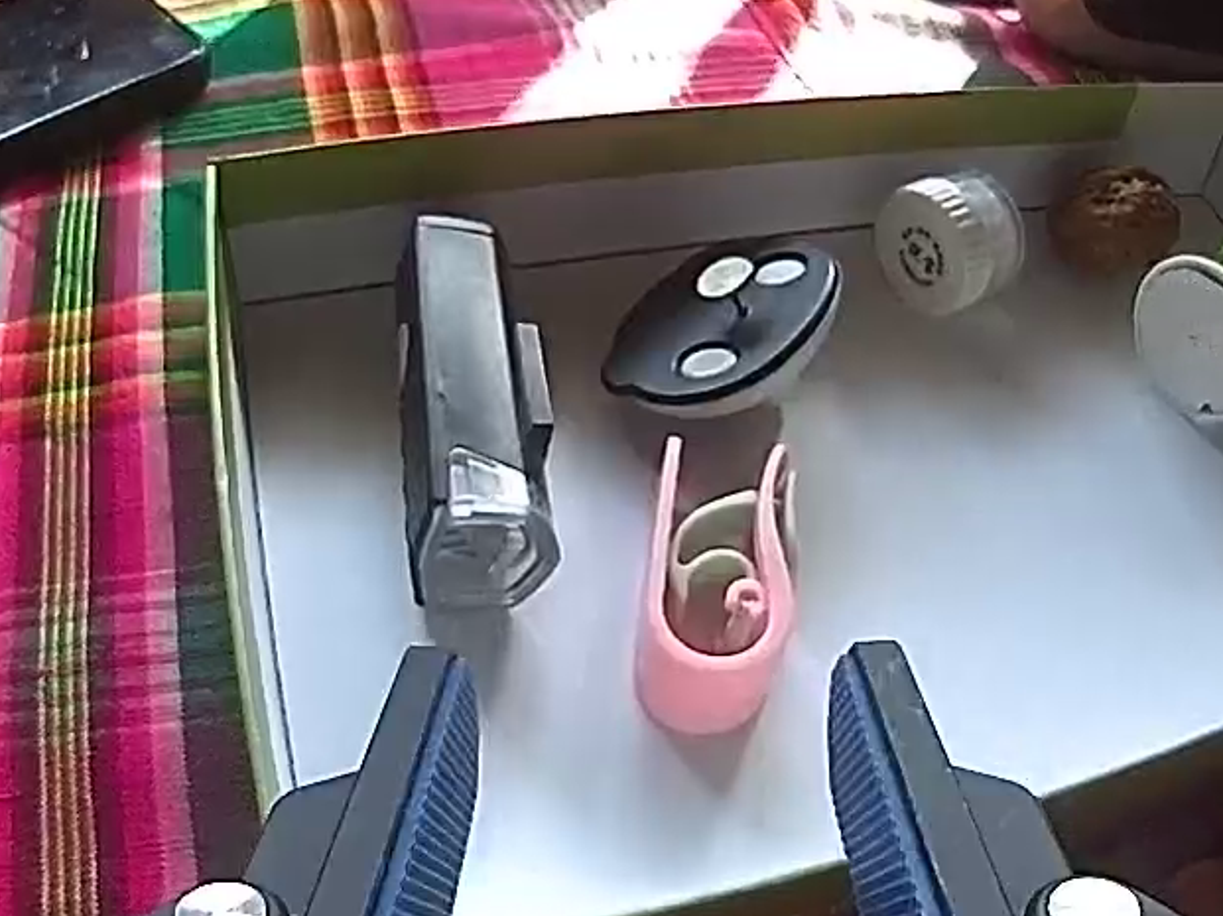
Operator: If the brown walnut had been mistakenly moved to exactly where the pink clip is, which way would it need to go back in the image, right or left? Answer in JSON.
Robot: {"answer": "right"}
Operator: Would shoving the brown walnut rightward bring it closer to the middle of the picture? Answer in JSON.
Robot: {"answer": "no"}
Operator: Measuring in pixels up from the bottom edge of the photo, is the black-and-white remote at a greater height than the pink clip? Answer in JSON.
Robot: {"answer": "yes"}
